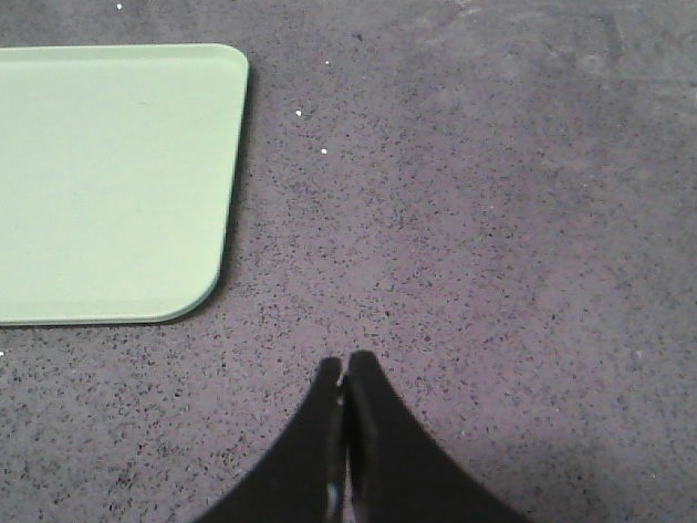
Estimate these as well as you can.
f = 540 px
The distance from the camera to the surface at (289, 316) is 31.6 cm.
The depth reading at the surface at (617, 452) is 27.1 cm.
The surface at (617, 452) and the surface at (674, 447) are 2.8 cm apart.
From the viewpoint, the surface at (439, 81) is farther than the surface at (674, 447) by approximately 17.2 cm.
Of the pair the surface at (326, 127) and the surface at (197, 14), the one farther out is the surface at (197, 14).
